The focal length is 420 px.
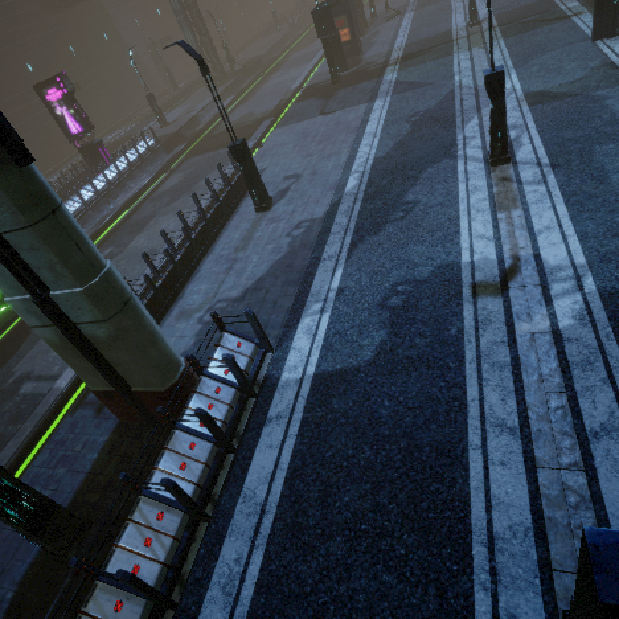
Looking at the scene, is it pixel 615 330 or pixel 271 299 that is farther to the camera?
pixel 271 299

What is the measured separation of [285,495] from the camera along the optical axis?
6790mm

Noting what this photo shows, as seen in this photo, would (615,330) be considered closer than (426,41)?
Yes

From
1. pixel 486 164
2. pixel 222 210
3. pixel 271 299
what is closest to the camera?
pixel 271 299

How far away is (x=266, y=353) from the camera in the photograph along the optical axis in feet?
30.5

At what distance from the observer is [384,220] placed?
11.9 meters

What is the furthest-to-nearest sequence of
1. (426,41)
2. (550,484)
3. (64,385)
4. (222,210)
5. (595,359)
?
(426,41) > (222,210) > (64,385) > (595,359) > (550,484)

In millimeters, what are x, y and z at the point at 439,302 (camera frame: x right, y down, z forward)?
(2664, -163, 8894)

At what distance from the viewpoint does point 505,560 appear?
5333 mm

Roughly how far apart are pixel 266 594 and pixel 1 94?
42165mm

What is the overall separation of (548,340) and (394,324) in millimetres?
2693

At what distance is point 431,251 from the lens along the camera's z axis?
1020cm

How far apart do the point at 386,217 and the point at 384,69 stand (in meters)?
16.2

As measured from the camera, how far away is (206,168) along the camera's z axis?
2458 cm

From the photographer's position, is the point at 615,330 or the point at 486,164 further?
the point at 486,164

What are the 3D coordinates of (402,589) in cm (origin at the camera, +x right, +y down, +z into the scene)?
(114, 346, 541)

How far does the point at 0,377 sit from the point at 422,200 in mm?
15263

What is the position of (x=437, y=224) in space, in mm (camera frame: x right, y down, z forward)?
(3242, -2200, 10986)

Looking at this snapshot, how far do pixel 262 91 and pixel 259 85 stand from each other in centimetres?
326

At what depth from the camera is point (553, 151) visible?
11.8 m

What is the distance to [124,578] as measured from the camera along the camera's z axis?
524 centimetres

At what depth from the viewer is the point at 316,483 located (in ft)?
22.2

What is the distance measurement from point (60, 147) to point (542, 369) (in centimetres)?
4341
